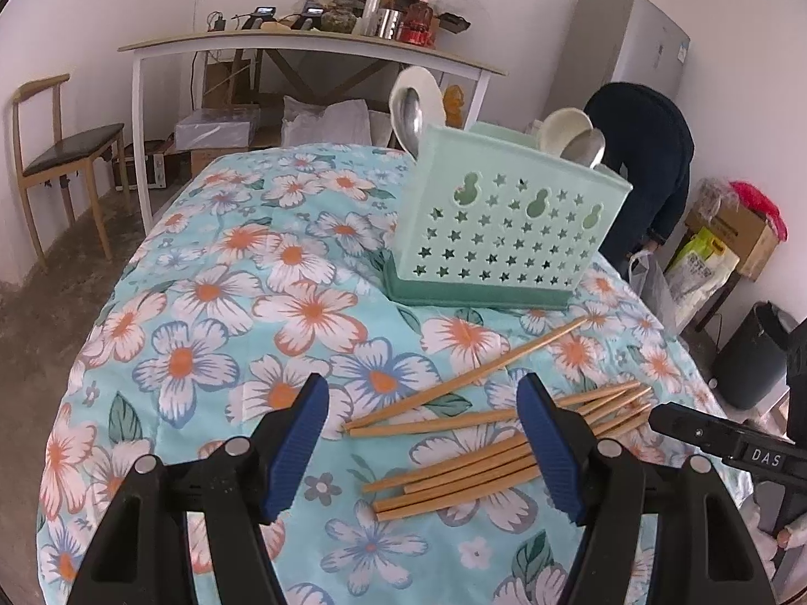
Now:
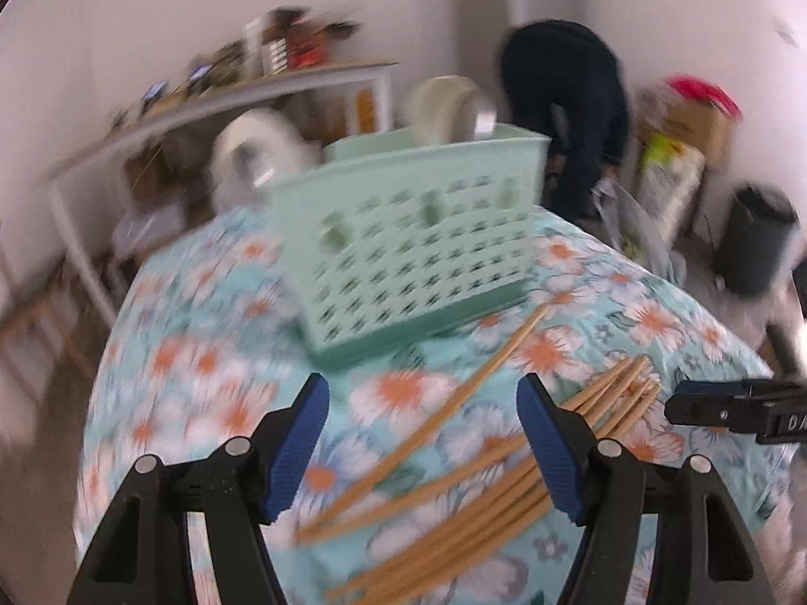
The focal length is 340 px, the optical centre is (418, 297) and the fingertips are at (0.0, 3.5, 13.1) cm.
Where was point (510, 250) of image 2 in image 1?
[574, 263]
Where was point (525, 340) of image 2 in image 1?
[564, 337]
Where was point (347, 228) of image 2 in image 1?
[475, 190]
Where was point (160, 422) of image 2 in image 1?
[228, 291]
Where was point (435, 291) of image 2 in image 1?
[509, 270]
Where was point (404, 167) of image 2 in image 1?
[531, 162]
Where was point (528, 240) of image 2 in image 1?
[589, 261]
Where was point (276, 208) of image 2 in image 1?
[433, 149]
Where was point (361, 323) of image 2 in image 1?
[445, 272]
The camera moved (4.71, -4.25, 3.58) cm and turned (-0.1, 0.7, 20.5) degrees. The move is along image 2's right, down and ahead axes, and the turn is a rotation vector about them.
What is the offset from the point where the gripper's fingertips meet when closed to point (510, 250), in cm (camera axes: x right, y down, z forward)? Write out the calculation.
Match in image 1: (574, 263)
Lens distortion: too large to triangulate
Depth ≈ 24.9 cm
Right of the camera ≈ 6.9 cm
Down from the camera ≈ -3.6 cm
Offset = (right, down, depth) − fingertips = (6.9, -3.6, 24.9) − (0.0, 3.5, 13.1) = (6.9, -7.1, 11.8) cm
Between the fingers? no
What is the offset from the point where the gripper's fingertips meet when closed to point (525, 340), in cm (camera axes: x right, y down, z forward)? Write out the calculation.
Match in image 1: (564, 337)
Lens distortion: small
Corrected for the turn = (564, 337) rotated by (0.1, -0.7, -20.5) degrees = (564, 284)
Parallax in y = 284 − 340 = -56 px
Pixels from centre = 284 − 297 = -13 px
Depth = (focal length × move down − pixels from centre × move ahead) ÷ parallax = (340 × (-4.25) − (-13) × 3.58) ÷ (-56) = (-1445 − (-46.54)) ÷ (-56) = -1398.46 ÷ (-56) = 25.0 cm
Right of the camera ≈ 8.2 cm
Down from the camera ≈ 3.2 cm
Offset = (right, down, depth) − fingertips = (8.2, 3.2, 25.0) − (0.0, 3.5, 13.1) = (8.2, -0.3, 11.9) cm
Between the fingers? no
